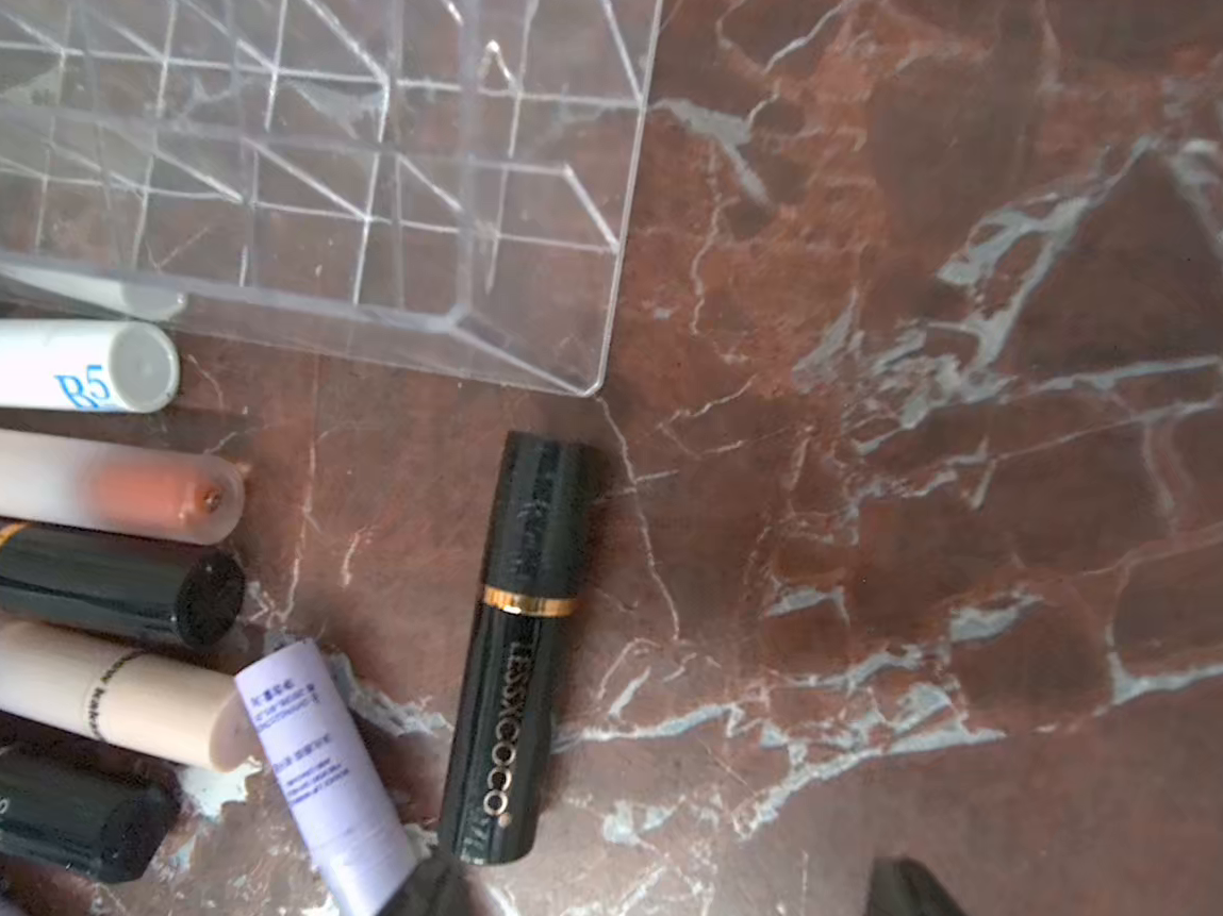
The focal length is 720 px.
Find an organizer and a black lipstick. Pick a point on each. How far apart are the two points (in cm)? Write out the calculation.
Organizer: at (236, 85), depth ≈ 16.6 cm
Black lipstick: at (534, 555), depth ≈ 14.1 cm
Gap in the image plane ≈ 12.3 cm
Depth gap = 16.6 - 14.1 = 2.5 cm
Distance = √(gap in the image plane² + depth gap²) = √(12.3² + 2.5²) = 12.6 cm
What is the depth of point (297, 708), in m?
0.15
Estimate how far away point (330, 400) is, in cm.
16.7
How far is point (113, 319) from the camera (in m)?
0.17
